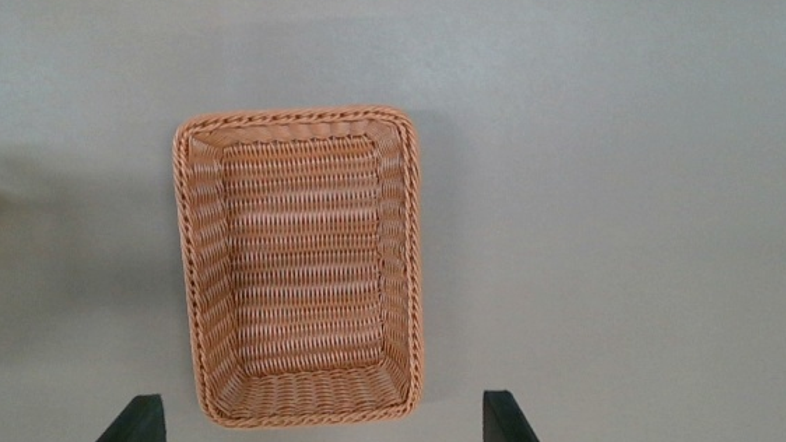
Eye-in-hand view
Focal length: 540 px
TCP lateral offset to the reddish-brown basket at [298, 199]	53 mm left
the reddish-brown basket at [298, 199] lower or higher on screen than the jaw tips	higher
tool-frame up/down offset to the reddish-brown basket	15 mm up
